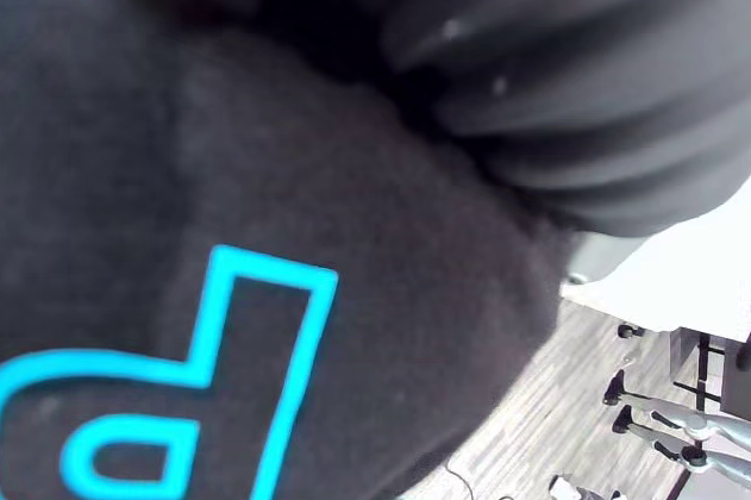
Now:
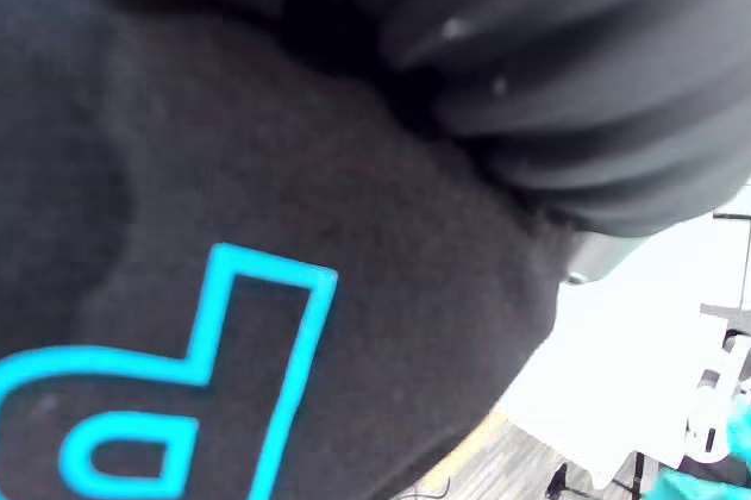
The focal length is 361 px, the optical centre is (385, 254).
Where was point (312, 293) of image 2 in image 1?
moved
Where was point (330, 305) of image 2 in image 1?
moved
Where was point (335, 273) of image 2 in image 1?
moved
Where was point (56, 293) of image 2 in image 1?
on the gripper
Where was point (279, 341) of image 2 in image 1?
on the gripper
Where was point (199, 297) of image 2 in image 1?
moved
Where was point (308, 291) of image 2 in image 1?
moved
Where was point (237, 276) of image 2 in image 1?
moved
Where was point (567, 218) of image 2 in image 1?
on the gripper
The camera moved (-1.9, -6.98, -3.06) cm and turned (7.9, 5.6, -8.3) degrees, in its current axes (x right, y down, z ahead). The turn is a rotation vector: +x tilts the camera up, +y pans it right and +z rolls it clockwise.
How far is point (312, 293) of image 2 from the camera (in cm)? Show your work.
In image 1: it moved, so can't triangulate
Estimated depth ≈ 6.2 cm
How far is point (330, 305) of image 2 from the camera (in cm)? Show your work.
In image 1: it moved, so can't triangulate
Estimated depth ≈ 6.4 cm
